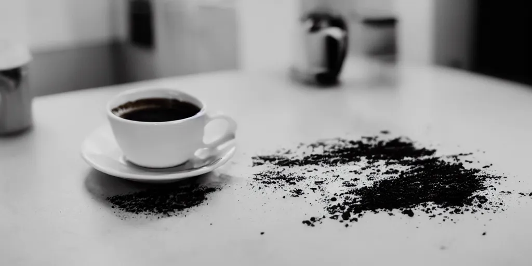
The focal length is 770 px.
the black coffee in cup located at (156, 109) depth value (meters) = 0.725
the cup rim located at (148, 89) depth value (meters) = 0.736
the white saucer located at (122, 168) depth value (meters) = 0.691
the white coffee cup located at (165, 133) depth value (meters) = 0.672
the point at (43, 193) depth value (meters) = 0.684
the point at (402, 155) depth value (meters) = 0.767
